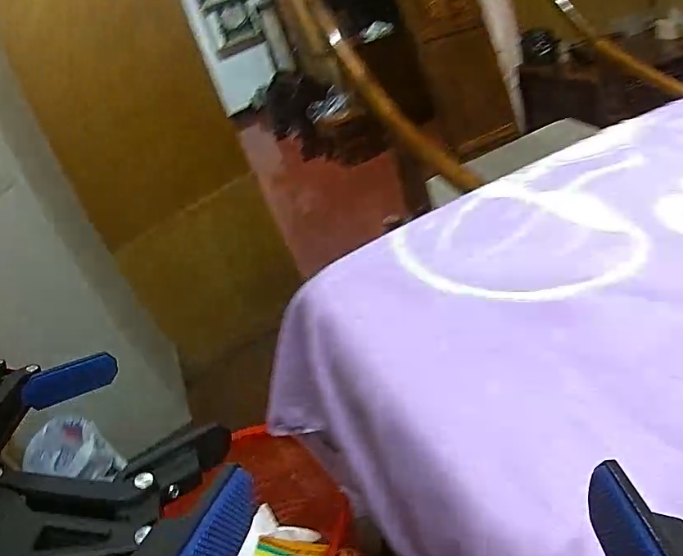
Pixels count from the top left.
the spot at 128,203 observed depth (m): 1.47
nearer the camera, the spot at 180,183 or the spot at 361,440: spot at 361,440
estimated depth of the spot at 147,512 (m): 0.14
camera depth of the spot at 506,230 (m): 0.29
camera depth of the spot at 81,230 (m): 1.28
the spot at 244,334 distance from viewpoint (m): 1.78
